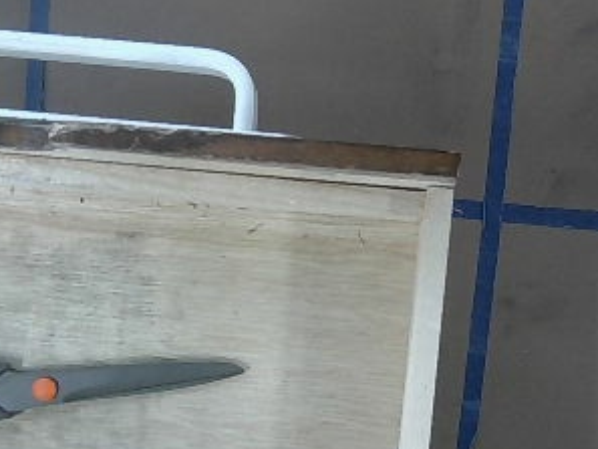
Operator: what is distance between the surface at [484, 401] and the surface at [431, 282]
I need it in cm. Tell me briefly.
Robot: About 17.2 cm apart.
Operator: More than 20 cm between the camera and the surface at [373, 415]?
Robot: Yes
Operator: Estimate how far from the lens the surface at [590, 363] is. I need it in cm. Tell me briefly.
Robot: Depth: 47.9 cm.
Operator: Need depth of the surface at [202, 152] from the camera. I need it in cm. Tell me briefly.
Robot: About 31.4 cm.
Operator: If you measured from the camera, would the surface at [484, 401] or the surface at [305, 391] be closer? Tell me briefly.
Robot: It looks like the surface at [305, 391] is nearer.
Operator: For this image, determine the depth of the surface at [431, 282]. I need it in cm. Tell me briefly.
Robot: Roughly 33.8 cm.
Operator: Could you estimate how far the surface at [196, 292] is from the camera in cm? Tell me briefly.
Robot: Depth: 37.2 cm.
